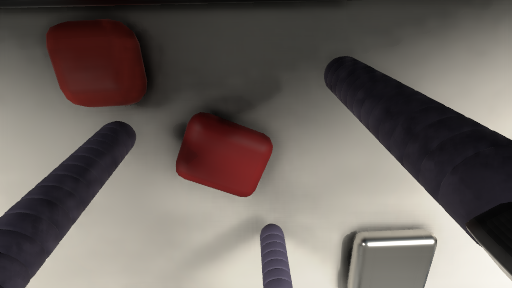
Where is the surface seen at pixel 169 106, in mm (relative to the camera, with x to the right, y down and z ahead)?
(-55, -24, 153)

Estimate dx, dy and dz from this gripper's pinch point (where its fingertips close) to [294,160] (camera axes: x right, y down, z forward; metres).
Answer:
(0.034, 0.006, 0.028)

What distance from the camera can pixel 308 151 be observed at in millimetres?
167

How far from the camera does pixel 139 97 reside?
136 millimetres

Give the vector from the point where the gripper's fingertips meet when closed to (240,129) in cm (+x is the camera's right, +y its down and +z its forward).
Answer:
(-0.2, -1.4, 0.2)

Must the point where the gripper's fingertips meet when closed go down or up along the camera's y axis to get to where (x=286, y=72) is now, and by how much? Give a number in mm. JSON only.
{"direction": "up", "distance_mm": 50}

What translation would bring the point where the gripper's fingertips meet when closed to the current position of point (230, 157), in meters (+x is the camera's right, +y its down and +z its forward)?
(-0.008, 0.003, 0.002)

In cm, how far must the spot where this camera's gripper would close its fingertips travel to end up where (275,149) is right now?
3.2

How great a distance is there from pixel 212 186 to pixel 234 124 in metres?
0.04

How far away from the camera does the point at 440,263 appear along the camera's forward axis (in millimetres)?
207

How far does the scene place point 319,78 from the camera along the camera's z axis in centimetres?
15.0

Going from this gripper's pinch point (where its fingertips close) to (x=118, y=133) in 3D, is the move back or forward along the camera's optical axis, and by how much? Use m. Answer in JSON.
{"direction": "back", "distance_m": 0.028}

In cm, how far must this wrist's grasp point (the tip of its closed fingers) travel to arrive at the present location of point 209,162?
2.2

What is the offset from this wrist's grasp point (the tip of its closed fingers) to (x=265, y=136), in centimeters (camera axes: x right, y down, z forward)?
(1.3, -1.0, 0.7)

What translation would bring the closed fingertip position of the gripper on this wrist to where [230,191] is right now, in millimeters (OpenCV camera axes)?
(-9, 25, 11)

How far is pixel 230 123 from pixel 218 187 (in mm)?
41

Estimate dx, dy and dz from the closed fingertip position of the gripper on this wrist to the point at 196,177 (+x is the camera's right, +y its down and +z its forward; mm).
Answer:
(-30, 15, 6)

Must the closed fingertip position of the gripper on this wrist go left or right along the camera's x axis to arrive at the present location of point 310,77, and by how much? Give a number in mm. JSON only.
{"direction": "right", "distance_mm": 41}

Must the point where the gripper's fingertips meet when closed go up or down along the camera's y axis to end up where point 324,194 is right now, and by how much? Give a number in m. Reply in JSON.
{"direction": "down", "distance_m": 0.033}

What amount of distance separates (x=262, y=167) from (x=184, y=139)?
5.0cm
